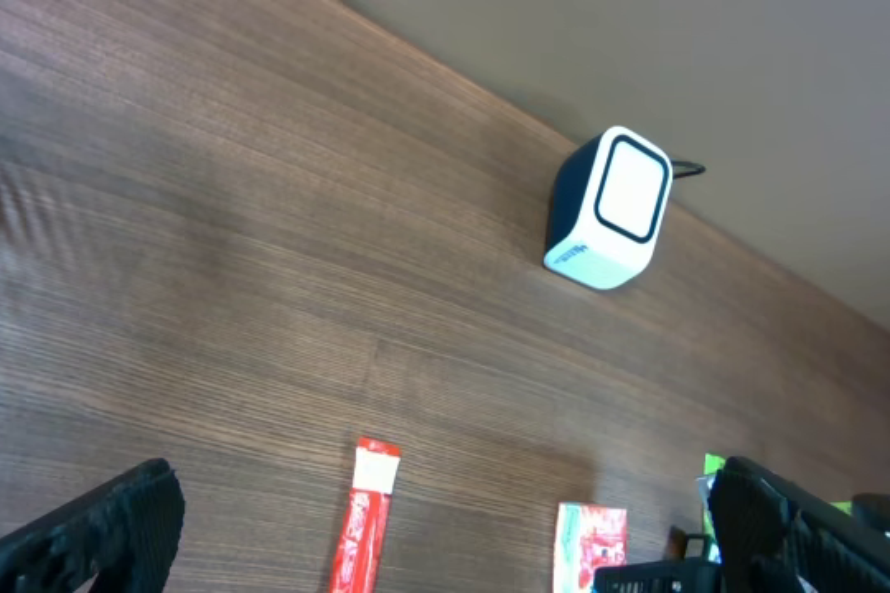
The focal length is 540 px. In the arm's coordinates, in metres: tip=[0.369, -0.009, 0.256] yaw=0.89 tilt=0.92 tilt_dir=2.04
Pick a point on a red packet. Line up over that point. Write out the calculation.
Red packet: at (355, 567)
Going straight down, the gripper lands at: (229, 489)
Offset right in the image ≈ 0.083 m
Offset up in the image ≈ -0.045 m
Image right, in the arm's axes = (cos(yaw), sin(yaw)) = (cos(0.89), sin(0.89)) = (0.629, 0.777)
Image up, in the arm's axes = (-sin(yaw), cos(yaw)) = (-0.777, 0.629)
Move = offset right × image right + offset up × image up = 0.083 × (0.629, 0.777) + (-0.045) × (-0.777, 0.629) = (0.087, 0.036) m
Target = tip + move = (0.369, -0.009) + (0.087, 0.036) = (0.456, 0.027) m
Distance to move = √(0.087² + 0.036²) = 0.094 m
Already lined up (within 0.02 m)? 0.094 ≥ 0.02, so no
